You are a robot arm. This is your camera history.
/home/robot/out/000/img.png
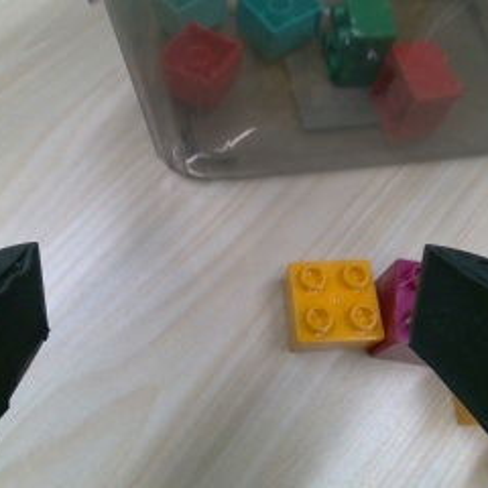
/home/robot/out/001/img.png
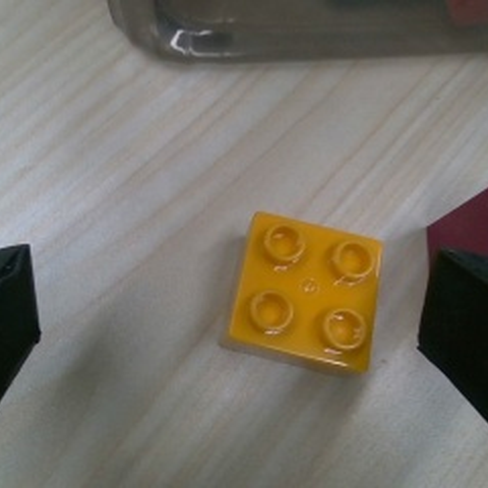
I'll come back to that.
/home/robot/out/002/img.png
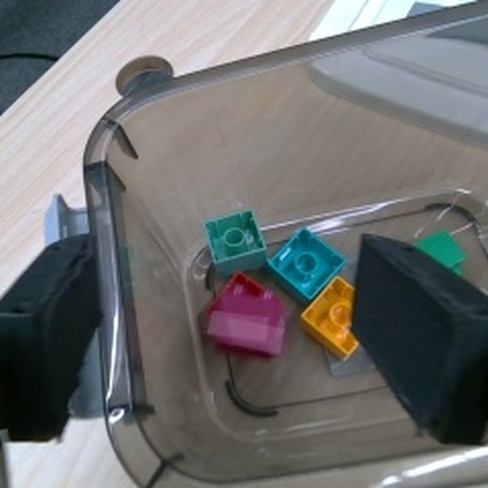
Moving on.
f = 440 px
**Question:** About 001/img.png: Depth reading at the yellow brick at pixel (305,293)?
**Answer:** 4.1 inches, roughly.

